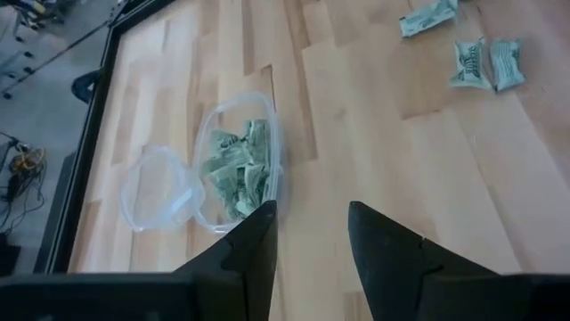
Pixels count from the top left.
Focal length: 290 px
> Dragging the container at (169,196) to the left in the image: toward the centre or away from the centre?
Away from the centre.
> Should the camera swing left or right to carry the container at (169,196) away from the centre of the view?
Right.
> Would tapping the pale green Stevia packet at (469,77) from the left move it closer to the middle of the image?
No.
